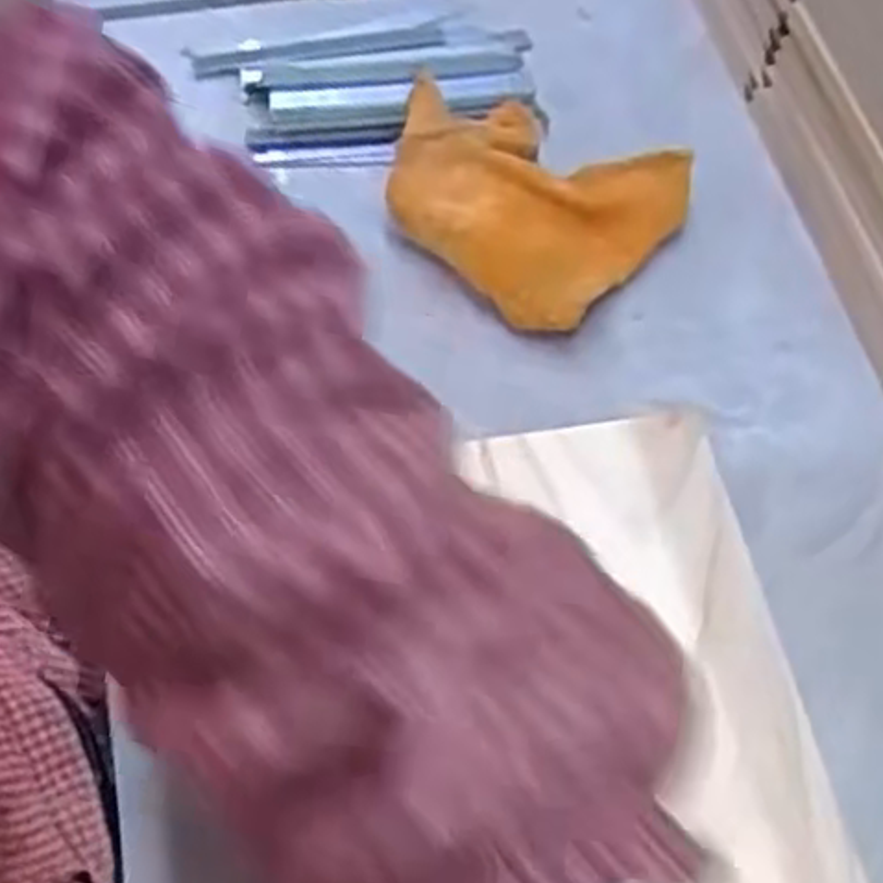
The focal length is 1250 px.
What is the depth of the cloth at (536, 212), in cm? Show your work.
Endpoints: (395, 146), (680, 230)
Real size ≈ 12.1 cm
Apparent size = √((680 - 395)² + (230 - 146)²) = 297 px
Distance = focal length × real size / apparent size = 1250 × 12.1 / 297 = 50.9 cm
